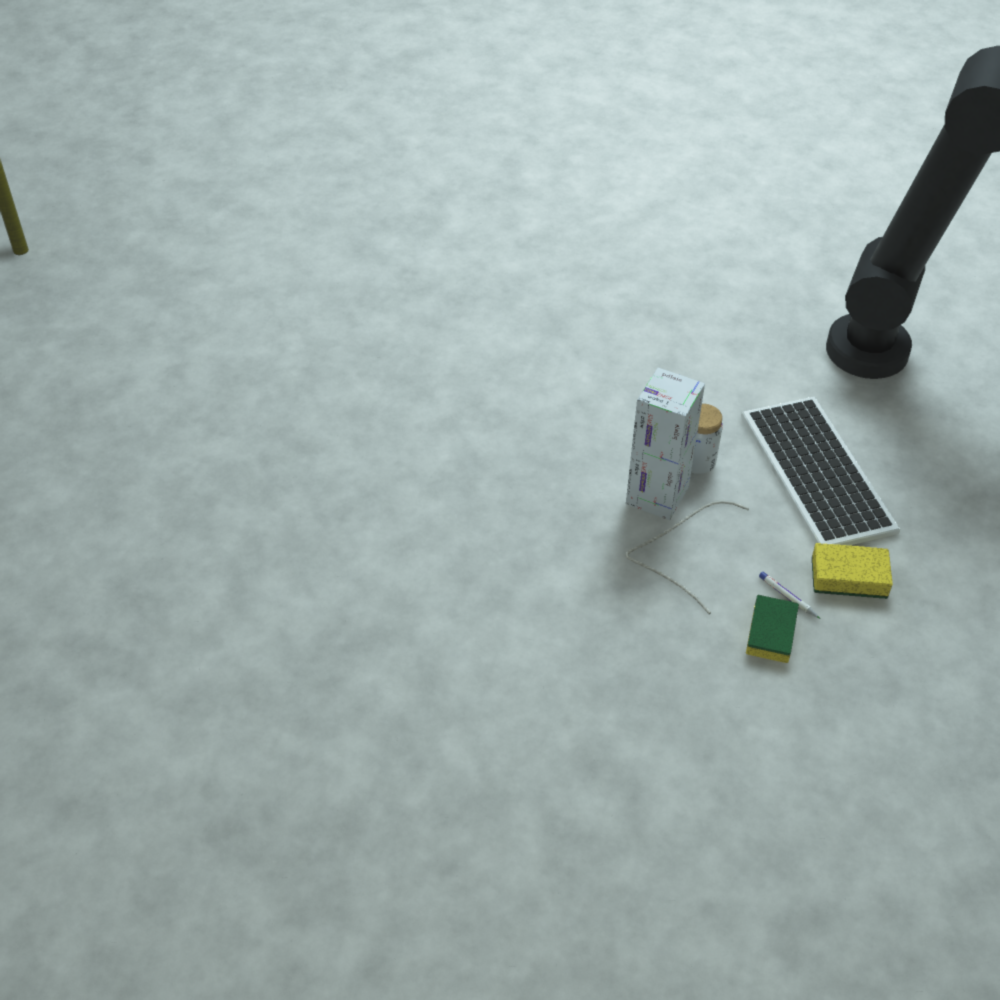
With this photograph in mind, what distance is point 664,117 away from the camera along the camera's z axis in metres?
2.83

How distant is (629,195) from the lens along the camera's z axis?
2.65 metres

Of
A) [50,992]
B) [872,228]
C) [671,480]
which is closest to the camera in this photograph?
[50,992]

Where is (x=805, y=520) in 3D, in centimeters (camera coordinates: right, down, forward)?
(46.3, 3.1, 208.1)

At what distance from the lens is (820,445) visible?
7.151 feet

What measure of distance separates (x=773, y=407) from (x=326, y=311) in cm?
79.3

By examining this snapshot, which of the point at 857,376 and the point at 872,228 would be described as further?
the point at 872,228

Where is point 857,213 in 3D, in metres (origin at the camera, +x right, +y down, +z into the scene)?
(0.681, -0.546, 2.616)

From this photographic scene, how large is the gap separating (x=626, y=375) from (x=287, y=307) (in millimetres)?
613

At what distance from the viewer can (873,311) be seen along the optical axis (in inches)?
87.29

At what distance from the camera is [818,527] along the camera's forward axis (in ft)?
6.78

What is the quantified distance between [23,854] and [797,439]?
1.29m

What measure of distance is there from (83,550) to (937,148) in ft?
4.58

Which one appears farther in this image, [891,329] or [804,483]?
[891,329]

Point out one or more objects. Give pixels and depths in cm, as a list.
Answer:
- pen (787, 593): 199.0 cm
- box (664, 442): 198.3 cm

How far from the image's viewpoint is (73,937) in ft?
5.41

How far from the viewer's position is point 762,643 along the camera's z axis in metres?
1.91

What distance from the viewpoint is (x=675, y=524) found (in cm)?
208.5
